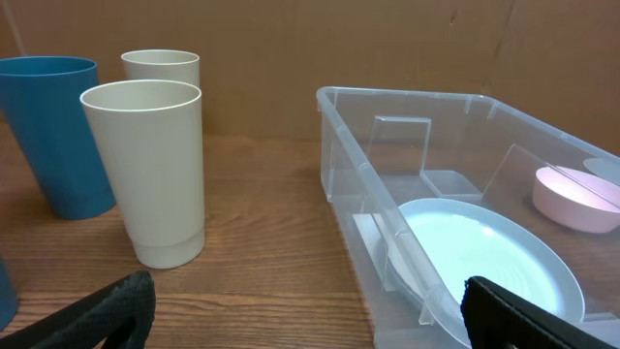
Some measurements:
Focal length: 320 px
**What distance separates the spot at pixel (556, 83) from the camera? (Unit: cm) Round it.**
Approximately 59 cm.

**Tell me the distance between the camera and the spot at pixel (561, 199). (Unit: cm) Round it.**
Approximately 37 cm.

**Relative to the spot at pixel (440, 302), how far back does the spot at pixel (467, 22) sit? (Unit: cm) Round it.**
Approximately 39 cm.

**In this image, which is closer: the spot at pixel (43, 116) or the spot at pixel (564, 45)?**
The spot at pixel (43, 116).

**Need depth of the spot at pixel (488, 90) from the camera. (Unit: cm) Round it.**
Approximately 59 cm.

